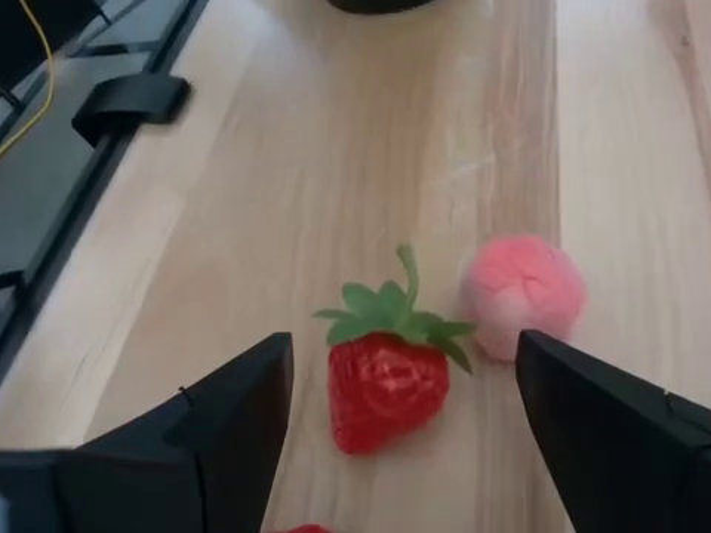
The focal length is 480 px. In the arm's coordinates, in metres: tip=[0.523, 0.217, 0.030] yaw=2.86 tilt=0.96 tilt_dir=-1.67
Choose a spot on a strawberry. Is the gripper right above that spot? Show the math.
Strawberry: at (387, 376)
Going straight down, the gripper lands at: (412, 371)
Error right in the picture: about -0.006 m
Error up in the picture: about -0.002 m
Picture right, in the arm's axes = (cos(yaw), sin(yaw)) = (cos(2.86), sin(2.86)) = (-0.961, 0.278)
Picture up, in the arm's axes = (-sin(yaw), cos(yaw)) = (-0.278, -0.961)
Move = error right * picture right + error up * picture up = -0.006 * (-0.961, 0.278) + (-0.002) * (-0.278, -0.961) = (0.006, 0.000) m
Goal = tip + move = (0.523, 0.217) + (0.006, 0.000) = (0.529, 0.217) m
Length of the move = sqrt(0.006^2 + 0.000^2) = 0.006 m
Lined up (within 0.02 m)? 0.006 < 0.02, so yes
